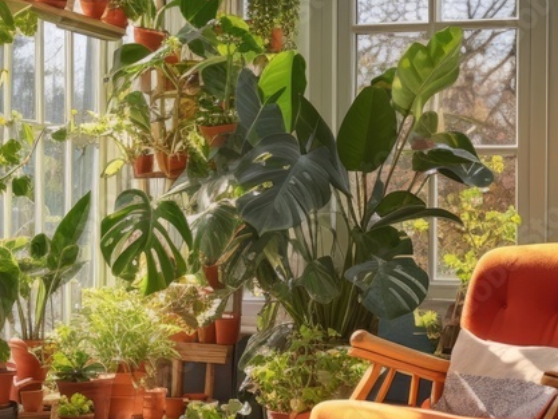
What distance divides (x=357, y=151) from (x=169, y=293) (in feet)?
3.21

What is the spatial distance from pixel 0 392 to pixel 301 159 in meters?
1.34

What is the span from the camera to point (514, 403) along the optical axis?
3.91m

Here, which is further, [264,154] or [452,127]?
[452,127]

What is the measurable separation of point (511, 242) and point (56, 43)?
208 cm

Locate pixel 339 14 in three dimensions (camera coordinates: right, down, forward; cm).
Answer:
(27, -88, 558)

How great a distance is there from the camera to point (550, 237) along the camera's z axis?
209 inches

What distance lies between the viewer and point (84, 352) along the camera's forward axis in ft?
14.8

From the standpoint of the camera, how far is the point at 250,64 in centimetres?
537

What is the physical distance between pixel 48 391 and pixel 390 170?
166cm

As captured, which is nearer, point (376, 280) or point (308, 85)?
point (376, 280)

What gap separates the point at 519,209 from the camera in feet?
17.6

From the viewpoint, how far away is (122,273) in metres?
4.26

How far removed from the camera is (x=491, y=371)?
4077 millimetres

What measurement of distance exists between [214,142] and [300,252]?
1.84ft

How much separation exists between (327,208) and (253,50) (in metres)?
0.84

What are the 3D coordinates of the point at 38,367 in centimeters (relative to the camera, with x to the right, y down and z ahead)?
(-90, 59, 452)

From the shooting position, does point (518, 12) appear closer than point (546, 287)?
No

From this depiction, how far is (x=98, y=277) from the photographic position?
17.6ft

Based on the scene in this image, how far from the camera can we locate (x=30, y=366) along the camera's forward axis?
452 centimetres

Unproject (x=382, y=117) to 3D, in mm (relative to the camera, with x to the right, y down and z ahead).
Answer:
(391, -352, 4732)
